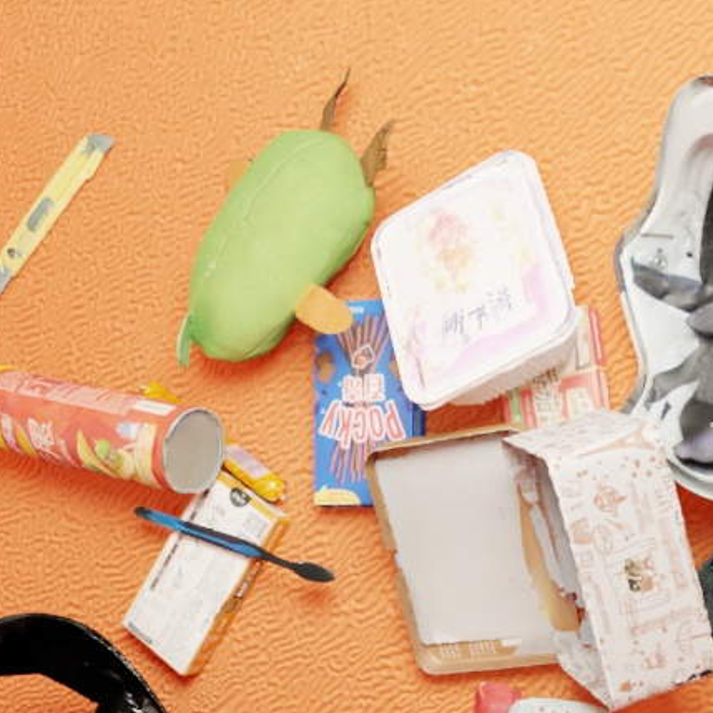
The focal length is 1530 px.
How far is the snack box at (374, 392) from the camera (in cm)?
115.8
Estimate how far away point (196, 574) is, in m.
1.200
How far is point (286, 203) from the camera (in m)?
1.101
